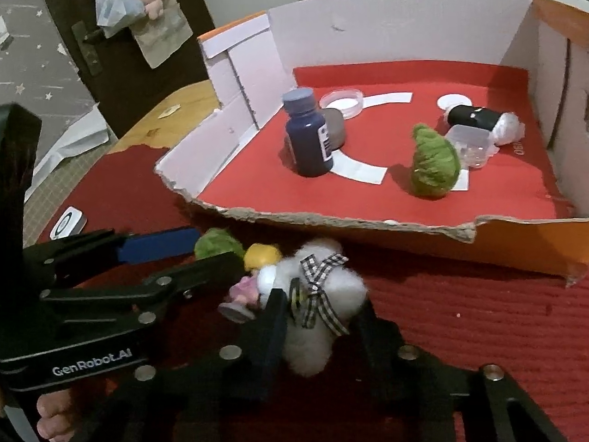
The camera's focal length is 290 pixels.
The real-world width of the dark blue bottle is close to 1.0 inches.
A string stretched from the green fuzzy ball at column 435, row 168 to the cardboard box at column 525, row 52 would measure 7.3 inches.
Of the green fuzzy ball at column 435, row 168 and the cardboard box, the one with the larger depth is the cardboard box.
